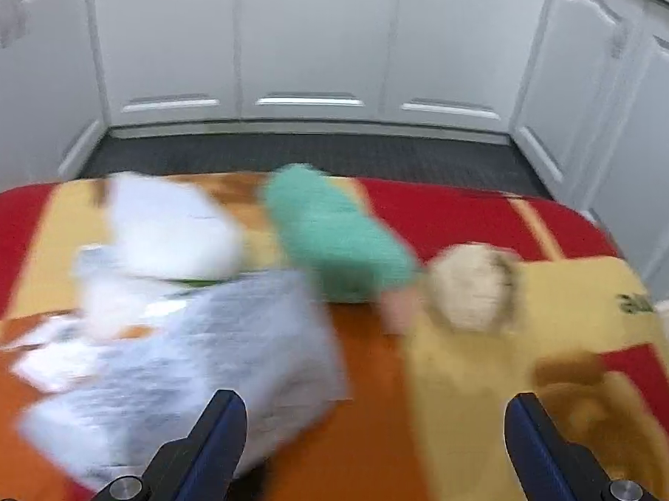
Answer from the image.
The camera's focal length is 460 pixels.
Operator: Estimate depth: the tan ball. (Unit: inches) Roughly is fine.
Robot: 10
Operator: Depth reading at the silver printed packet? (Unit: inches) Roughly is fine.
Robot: 6
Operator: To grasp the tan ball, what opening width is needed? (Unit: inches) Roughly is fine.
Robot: 2
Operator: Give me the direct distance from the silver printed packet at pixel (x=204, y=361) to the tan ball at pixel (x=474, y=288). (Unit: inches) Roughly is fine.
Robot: 6
